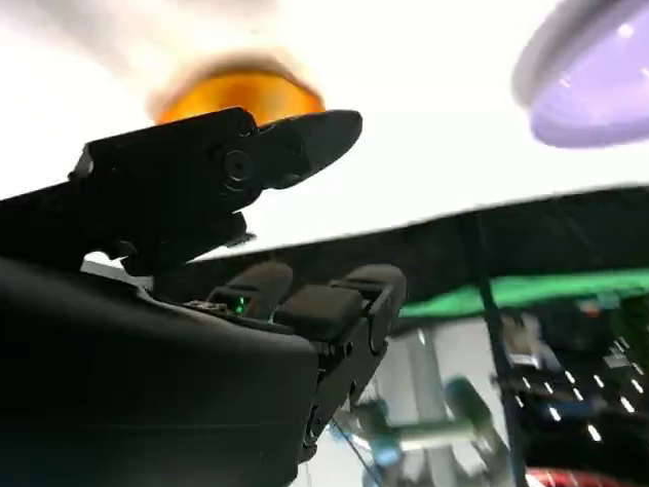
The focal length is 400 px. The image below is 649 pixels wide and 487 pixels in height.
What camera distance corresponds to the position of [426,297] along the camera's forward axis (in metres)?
0.82

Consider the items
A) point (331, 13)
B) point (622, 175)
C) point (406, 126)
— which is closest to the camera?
point (331, 13)

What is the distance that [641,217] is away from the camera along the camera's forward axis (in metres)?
0.84

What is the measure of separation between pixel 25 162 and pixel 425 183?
1.124 feet

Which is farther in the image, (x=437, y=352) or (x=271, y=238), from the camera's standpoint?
(x=437, y=352)

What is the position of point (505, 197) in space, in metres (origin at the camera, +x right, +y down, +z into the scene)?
(0.227, -0.057, 0.503)

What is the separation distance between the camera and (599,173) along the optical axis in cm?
46.0

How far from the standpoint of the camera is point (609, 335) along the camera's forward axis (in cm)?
348.9

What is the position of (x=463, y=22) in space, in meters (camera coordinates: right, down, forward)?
(0.070, -0.112, 0.203)

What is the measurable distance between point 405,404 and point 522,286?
3.802 ft

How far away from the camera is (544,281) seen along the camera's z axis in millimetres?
824

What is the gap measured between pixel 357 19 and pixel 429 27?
0.04m

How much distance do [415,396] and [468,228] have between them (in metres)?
1.20

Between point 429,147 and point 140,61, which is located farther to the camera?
point 429,147

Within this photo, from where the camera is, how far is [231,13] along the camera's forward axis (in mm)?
182

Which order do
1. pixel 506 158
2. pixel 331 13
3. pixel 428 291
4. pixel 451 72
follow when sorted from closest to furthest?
pixel 331 13
pixel 451 72
pixel 506 158
pixel 428 291

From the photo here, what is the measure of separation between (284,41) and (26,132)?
178 millimetres

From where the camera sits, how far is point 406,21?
0.20 meters

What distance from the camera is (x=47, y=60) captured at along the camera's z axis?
0.20 m

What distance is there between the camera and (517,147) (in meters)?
0.35

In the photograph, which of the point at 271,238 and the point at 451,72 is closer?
the point at 451,72

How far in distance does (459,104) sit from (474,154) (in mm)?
95

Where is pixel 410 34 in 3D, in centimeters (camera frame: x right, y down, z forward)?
(4.4, -10.8, 20.7)
